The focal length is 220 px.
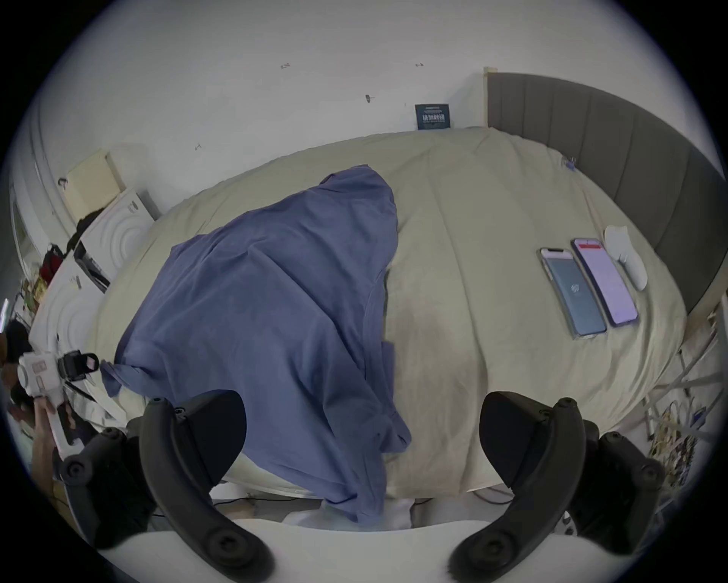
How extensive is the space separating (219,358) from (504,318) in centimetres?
34.7

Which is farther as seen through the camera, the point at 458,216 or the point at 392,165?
the point at 392,165

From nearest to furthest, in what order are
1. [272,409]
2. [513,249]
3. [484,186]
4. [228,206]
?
1. [272,409]
2. [513,249]
3. [484,186]
4. [228,206]

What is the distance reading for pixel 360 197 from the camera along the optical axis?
34.9cm

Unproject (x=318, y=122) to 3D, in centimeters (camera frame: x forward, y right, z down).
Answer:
(83.5, -22.5, -83.7)

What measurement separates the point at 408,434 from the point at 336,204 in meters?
0.332

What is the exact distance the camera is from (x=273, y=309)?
0.820 ft

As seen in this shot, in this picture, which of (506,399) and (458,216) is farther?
(458,216)

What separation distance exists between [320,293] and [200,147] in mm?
1352

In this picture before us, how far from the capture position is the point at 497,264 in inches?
9.71

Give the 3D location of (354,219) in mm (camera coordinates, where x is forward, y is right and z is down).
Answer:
(318, -15, -111)

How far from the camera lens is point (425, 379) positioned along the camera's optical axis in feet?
0.606

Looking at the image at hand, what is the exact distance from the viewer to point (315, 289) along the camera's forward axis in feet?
0.836

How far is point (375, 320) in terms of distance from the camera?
0.740ft

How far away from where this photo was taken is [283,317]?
240mm

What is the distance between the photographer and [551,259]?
23.0 cm

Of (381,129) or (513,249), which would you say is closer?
(513,249)

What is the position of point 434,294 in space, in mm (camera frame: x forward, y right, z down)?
(238, 81, 3)

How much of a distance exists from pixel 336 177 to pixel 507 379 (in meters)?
0.422

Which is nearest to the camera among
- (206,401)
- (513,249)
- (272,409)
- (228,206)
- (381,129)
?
(206,401)

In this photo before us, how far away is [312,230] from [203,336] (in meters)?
0.227

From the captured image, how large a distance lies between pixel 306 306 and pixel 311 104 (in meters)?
1.075

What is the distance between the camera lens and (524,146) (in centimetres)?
45.4
